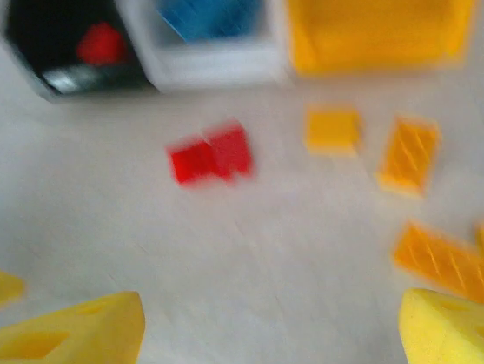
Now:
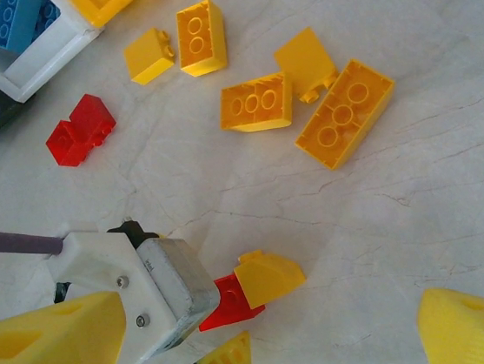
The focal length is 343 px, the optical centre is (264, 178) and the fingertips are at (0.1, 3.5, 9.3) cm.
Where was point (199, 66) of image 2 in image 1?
[394, 182]
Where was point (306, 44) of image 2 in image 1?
out of view
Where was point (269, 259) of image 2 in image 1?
out of view
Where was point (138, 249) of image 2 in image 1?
out of view
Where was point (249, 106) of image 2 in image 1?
[440, 266]
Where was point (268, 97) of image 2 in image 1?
[470, 275]
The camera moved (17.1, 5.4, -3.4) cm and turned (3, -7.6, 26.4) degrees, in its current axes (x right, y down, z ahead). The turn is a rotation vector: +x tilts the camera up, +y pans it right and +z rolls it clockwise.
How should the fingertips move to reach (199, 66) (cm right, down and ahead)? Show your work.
In image 1: (394, 182)
Lens distortion: small
Corrected for the turn = (394, 182) rotated by (-3, 7.6, -26.4) degrees = (438, 128)
Shift in x = 438 - 199 = 239 px
Pixels from centre = 438 - 264 = 174 px
Depth = (focal length × move right - pixels from centre × move ahead) / shift = (343 × 17.1 - 174 × (-3.4)) / 239 = (5865.3 - (-591.6)) / 239 = 6456.9 / 239 = 27.0 cm
Right of the camera = (x - centre x) × depth / focal length = (199 - 264) × 27.0 / 343 = -5.1 cm
Down from the camera = (y - centre y) × depth / focal length = (66 - 178) × 27.0 / 343 = -8.8 cm
Offset = (right, down, depth) - fingertips = (-5.1, -8.8, 27.0) - (0.1, 3.5, 9.3) = (-5.2, -12.3, 17.7) cm
Between the fingers? no
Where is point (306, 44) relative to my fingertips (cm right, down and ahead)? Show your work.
In image 1: out of view, so can't triangulate
Depth by eye ≈ 23.1 cm
Right of the camera = (x - centre x) × depth / focal length = (306 - 264) × 23.1 / 343 = 2.8 cm
Down from the camera = (y - centre y) × depth / focal length = (44 - 178) × 23.1 / 343 = -9.0 cm
Offset = (right, down, depth) - fingertips = (2.8, -9.0, 23.1) - (0.1, 3.5, 9.3) = (2.7, -12.5, 13.8) cm
Between the fingers? no
